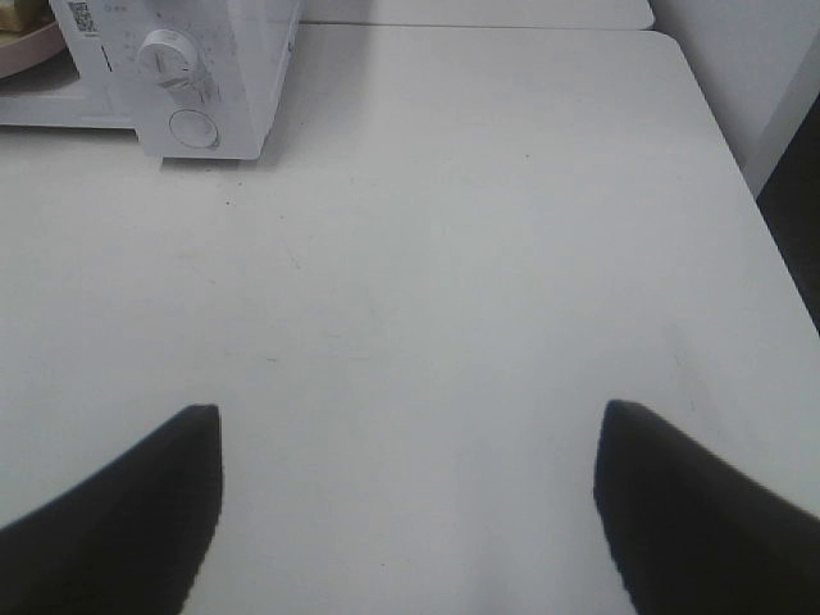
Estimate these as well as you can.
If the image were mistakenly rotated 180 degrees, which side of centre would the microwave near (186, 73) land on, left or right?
right
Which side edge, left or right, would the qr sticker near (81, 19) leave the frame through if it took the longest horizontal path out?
right
